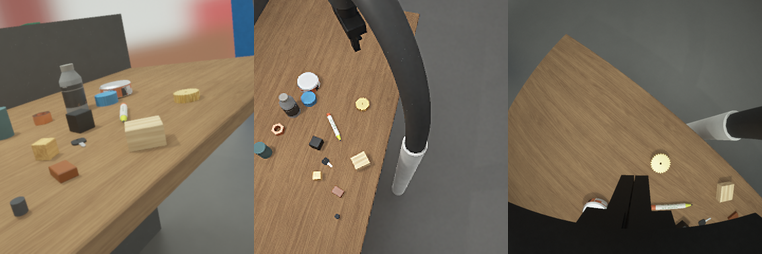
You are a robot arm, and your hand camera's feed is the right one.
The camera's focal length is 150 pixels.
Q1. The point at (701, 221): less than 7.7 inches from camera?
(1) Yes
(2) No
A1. 2

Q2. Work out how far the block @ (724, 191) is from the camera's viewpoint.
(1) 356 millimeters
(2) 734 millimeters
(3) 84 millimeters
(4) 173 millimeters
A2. 1

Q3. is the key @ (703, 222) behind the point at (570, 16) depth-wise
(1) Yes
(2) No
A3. 2

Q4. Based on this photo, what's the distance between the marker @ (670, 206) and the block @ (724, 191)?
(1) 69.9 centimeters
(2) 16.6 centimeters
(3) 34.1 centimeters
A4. 2

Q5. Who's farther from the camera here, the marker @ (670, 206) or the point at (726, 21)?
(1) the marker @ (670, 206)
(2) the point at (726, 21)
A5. 2

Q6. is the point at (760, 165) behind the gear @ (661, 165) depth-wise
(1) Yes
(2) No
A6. 1

